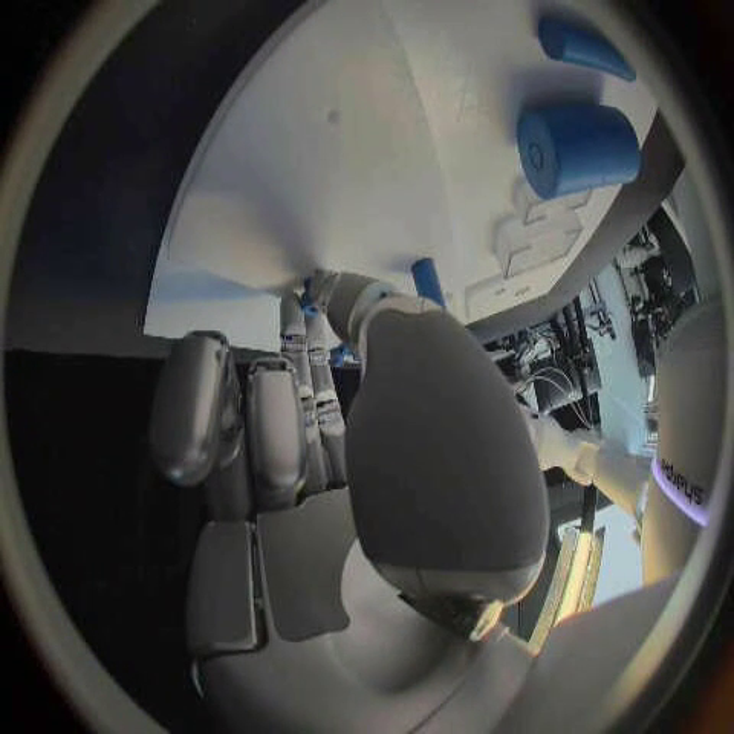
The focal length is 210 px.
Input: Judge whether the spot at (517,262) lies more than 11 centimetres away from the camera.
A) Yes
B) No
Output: A) Yes
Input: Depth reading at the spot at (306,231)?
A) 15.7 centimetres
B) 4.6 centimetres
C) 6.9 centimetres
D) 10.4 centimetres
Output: D) 10.4 centimetres
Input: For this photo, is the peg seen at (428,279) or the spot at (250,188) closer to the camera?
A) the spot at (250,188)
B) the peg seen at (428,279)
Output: A) the spot at (250,188)
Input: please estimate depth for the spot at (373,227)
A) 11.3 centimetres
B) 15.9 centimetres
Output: A) 11.3 centimetres
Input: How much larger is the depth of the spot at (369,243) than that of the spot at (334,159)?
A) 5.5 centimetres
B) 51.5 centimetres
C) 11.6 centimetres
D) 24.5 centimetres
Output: A) 5.5 centimetres
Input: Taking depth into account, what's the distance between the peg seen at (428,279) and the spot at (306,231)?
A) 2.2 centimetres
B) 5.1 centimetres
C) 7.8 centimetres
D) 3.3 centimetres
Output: C) 7.8 centimetres
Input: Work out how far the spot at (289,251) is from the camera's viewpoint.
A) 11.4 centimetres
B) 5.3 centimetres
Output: A) 11.4 centimetres
